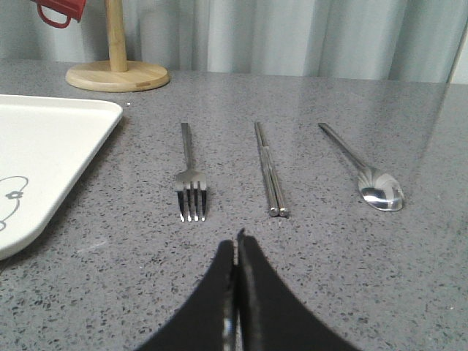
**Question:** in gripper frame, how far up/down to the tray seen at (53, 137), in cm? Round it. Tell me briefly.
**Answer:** Move 3 cm down.

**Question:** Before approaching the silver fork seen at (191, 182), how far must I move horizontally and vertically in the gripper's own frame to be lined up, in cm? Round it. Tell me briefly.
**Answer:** Shift 4 cm left and 4 cm down.

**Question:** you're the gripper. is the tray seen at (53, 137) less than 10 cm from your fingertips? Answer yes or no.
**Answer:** No

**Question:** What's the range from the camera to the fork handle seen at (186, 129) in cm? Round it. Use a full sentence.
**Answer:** The estimated depth of the fork handle seen at (186, 129) from the camera is 39 cm.

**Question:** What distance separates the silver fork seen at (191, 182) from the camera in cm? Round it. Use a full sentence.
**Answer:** Along the camera's viewing axis, the silver fork seen at (191, 182) is 29 cm out.

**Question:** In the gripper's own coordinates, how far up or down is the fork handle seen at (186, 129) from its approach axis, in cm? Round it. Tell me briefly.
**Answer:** It's 3 cm down in the gripper's frame.

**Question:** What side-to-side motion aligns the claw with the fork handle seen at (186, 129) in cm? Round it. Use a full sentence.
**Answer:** The lateral offset of the fork handle seen at (186, 129) from the gripper fingertips is 5 cm left.

